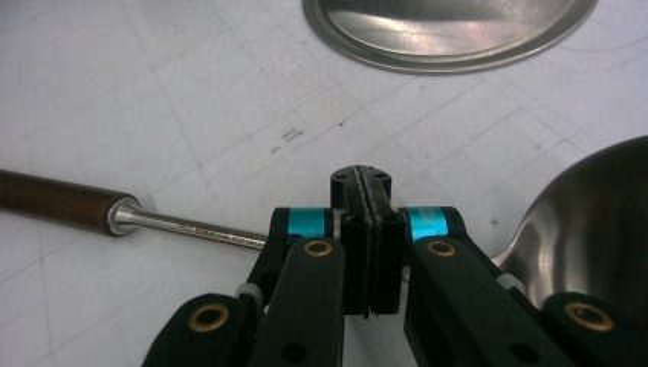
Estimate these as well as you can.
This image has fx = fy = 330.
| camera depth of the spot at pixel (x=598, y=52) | 135 mm |
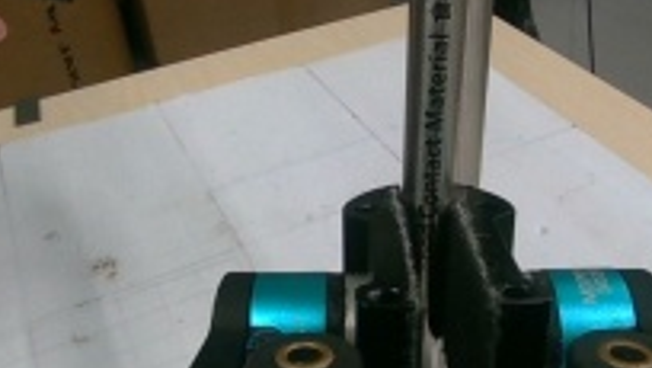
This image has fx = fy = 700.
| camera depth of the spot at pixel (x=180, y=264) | 413 mm |
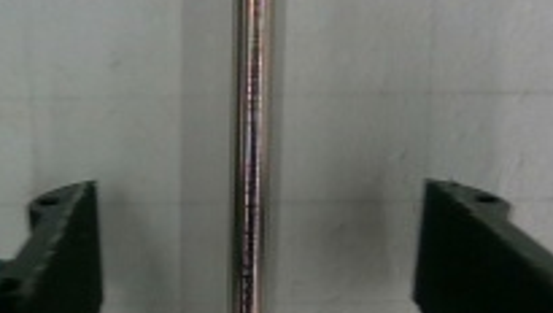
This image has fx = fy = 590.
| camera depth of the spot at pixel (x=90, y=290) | 82 mm |
